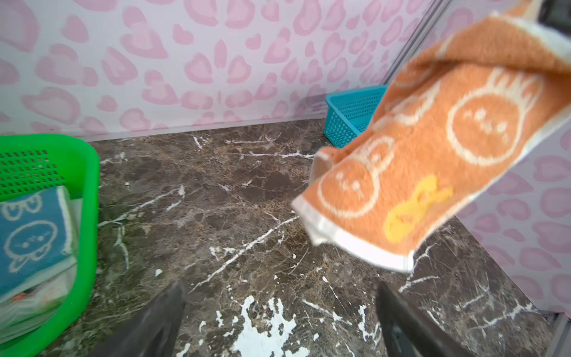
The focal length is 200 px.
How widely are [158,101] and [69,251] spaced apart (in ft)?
1.025

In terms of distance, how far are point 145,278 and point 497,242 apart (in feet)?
2.828

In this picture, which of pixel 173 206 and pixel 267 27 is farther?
pixel 267 27

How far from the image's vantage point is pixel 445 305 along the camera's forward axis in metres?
0.410

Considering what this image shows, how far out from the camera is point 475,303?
1.414 ft

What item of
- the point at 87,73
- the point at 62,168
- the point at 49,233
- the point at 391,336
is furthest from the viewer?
the point at 87,73

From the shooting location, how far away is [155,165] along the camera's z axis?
417mm

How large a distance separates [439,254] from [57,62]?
2.768 ft

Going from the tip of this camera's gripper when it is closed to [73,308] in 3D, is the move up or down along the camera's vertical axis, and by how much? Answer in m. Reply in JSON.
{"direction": "down", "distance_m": 0.071}

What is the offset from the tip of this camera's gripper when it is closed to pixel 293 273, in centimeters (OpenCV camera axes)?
(2.9, 11.3, 27.3)

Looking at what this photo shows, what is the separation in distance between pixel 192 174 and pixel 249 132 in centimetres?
19.0

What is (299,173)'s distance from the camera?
19.96 inches

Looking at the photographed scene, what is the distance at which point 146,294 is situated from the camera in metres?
0.296

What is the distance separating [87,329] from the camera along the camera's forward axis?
26.0cm

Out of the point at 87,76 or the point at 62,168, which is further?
the point at 87,76

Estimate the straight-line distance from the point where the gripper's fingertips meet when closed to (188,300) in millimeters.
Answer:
279

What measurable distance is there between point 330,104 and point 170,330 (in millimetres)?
544

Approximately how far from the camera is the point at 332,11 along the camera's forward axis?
0.463 m

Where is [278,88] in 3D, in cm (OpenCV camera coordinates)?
(0.2, -23.2, 55.8)

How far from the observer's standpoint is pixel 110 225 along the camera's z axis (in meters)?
0.334

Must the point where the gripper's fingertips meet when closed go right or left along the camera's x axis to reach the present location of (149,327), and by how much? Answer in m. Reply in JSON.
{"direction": "left", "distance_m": 0.044}

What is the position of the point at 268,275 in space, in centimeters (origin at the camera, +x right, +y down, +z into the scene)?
(-1.6, 16.2, 35.4)

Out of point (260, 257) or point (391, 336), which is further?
point (260, 257)

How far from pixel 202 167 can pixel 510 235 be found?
820mm

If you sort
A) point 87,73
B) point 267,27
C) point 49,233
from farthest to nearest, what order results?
point 267,27
point 87,73
point 49,233

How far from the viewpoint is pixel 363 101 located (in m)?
0.656

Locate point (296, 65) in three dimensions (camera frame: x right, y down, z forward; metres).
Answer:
(0.049, -0.277, 0.529)
